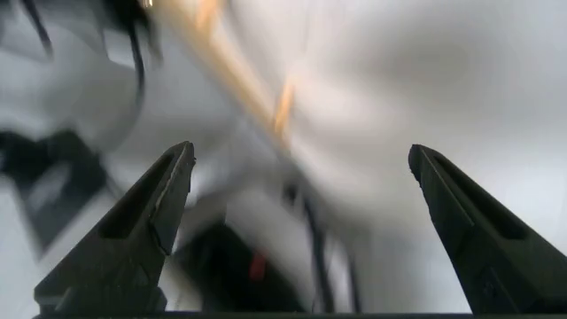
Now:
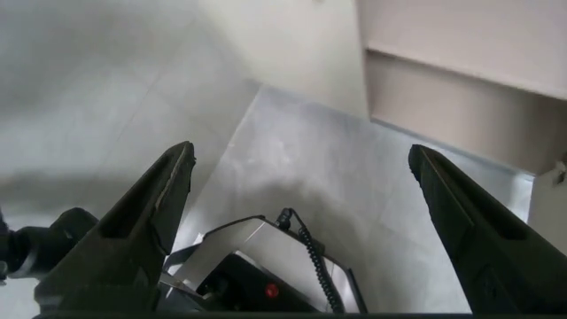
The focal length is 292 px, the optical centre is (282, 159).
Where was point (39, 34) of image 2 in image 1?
out of view
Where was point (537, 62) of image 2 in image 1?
out of view
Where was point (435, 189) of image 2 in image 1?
on the gripper
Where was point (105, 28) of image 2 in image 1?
out of view
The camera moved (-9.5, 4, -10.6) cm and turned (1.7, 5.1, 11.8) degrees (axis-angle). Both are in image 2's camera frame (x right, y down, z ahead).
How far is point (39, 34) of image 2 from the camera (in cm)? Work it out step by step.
In image 1: out of view, so can't triangulate
Estimated depth ≈ 47.7 cm
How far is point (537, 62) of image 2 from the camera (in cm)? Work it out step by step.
In image 1: out of view, so can't triangulate
Estimated depth ≈ 40.7 cm
